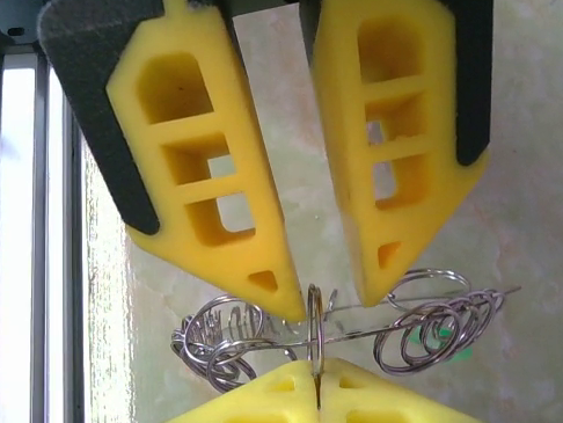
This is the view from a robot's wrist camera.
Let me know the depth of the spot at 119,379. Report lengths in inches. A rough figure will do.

11 in

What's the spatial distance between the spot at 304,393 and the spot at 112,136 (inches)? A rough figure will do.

2 in

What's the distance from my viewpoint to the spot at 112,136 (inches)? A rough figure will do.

3 in

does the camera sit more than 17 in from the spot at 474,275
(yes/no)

no

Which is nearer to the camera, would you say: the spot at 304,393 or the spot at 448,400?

the spot at 304,393

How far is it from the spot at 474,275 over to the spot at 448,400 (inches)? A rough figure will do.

3 in

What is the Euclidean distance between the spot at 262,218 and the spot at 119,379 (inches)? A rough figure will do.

9 in

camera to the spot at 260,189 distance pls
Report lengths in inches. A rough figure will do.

3 in

